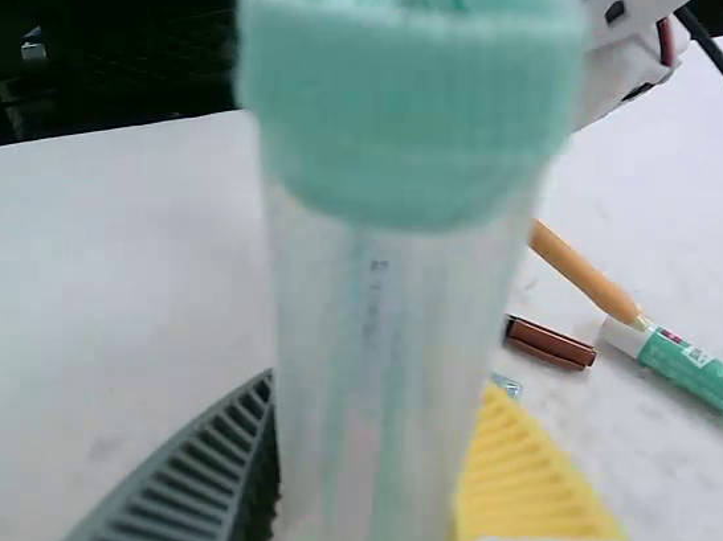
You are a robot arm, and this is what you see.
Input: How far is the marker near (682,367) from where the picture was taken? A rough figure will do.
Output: 29 centimetres
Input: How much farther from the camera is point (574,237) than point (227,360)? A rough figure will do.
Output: 8 centimetres
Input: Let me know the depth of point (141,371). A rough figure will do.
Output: 29 centimetres
